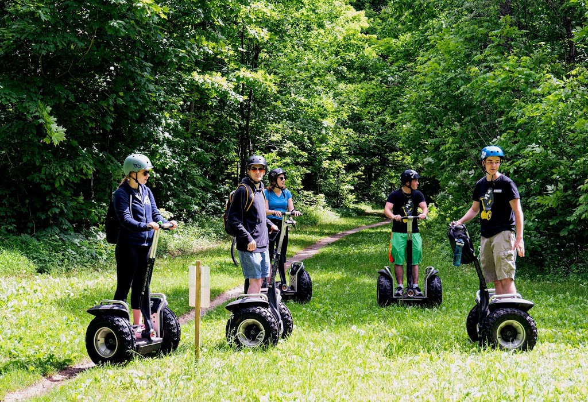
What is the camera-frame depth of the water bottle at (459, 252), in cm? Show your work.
Edge pixels: (460, 238), (456, 266)
Physical size across the view ≈ 32.1 cm
Size in the image = √((460 − 456)² + (266 − 238)²) = 28 px
Focal length ≈ 510 px
Distance from the camera = focal length × physical size / size in the image = 510 × 32.1 / 28 = 584.7 cm
